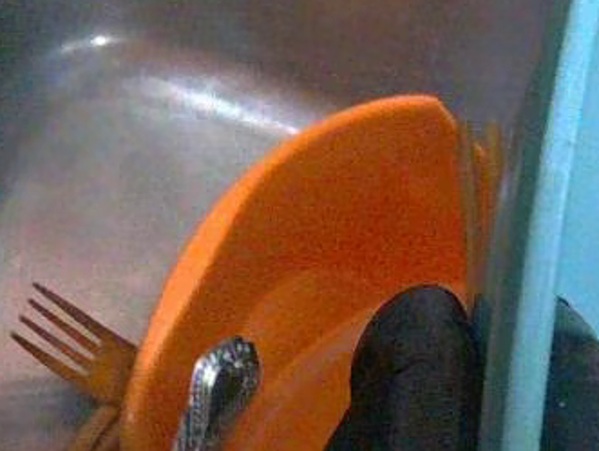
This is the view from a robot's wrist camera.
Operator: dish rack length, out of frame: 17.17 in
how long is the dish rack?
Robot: The dish rack is 17.17 in long.
Operator: Is the fork at (58, 346) more than 30cm from where the picture was taken? Answer yes or no.
Robot: No.
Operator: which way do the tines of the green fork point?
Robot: no green fork, it's brownish orange, tines point left
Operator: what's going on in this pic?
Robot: Dark gripper fingers around a light blue dish edge in a metal sink, with an orange dish, a fork and an ornate silver handle nearby.
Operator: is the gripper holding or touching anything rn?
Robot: looks like the light blue piece on the right, between its dark fingers
Operator: Given the spot at (480, 417) and the orange bowl at (281, 319), return the one closer to the camera.
Robot: The spot at (480, 417).
